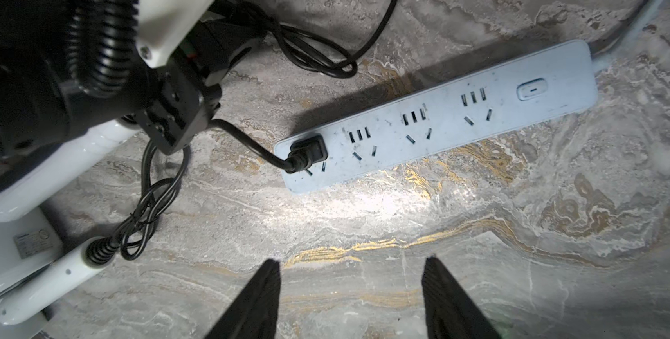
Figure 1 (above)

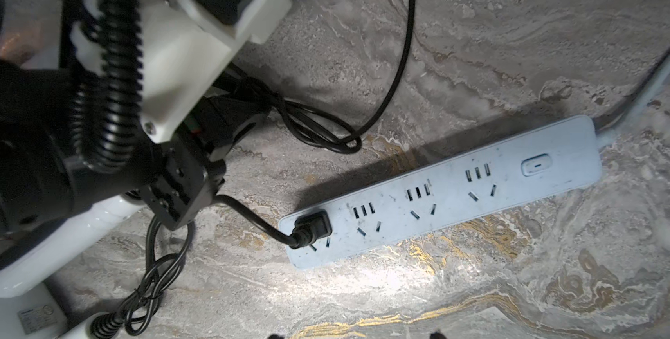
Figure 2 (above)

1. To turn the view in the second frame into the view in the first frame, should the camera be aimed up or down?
down
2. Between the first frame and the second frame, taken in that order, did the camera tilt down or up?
up
